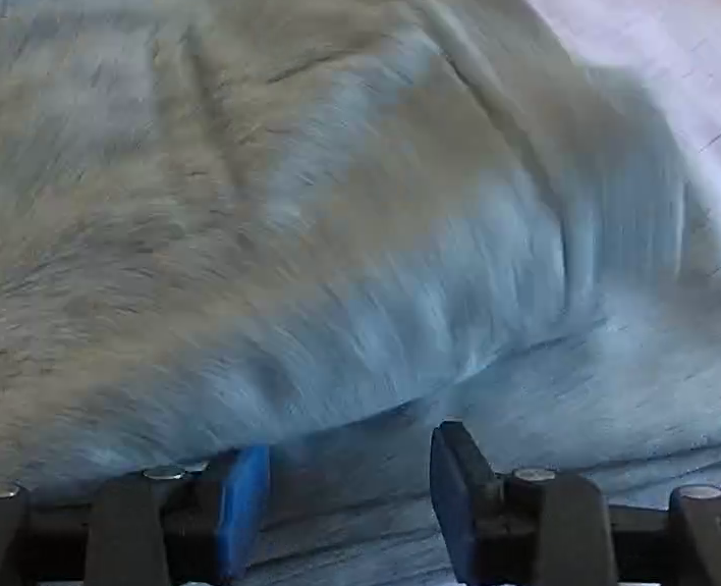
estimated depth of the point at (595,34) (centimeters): 39.5
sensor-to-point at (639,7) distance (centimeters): 43.3
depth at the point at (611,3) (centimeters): 42.4
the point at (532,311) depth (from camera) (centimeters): 16.5
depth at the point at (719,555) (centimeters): 7.7
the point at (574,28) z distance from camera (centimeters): 39.3
